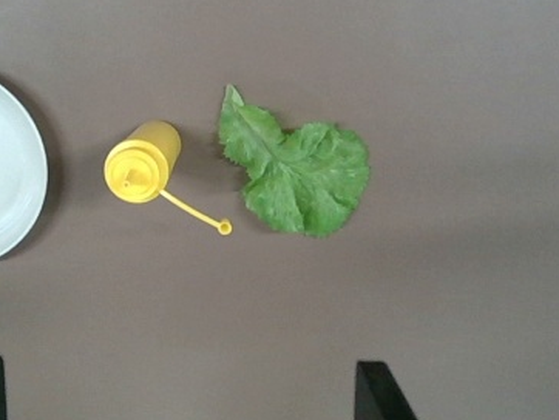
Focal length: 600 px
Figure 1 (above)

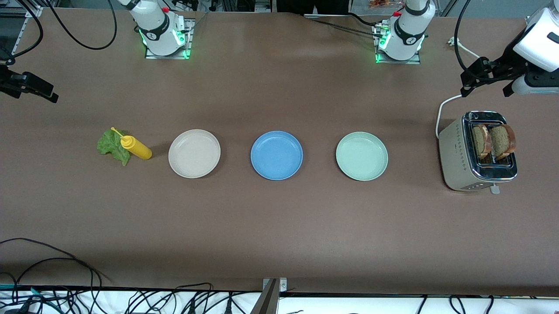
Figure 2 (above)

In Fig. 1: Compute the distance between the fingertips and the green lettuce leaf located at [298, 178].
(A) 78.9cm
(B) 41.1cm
B
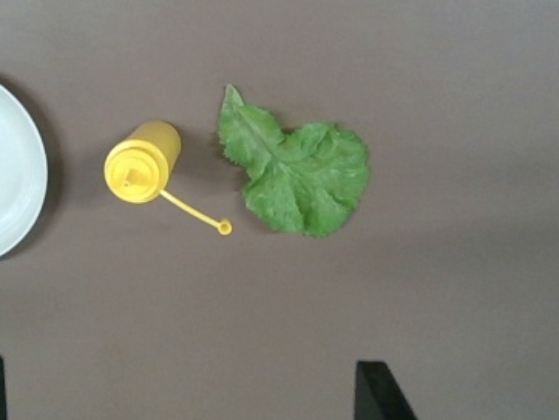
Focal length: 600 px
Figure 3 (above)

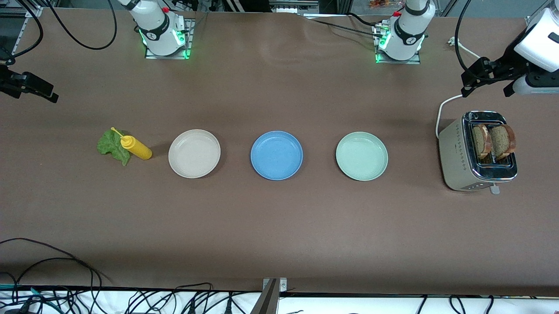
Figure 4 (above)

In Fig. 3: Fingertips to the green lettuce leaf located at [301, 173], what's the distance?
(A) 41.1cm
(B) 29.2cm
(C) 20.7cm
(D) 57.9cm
A
